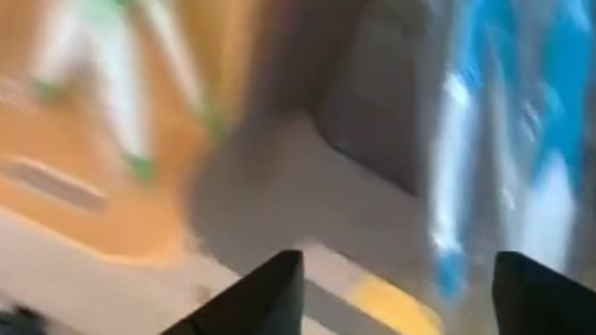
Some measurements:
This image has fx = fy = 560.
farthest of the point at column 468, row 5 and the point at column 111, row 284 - the point at column 111, row 284
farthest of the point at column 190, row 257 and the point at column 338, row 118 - the point at column 190, row 257
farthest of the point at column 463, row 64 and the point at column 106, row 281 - the point at column 106, row 281
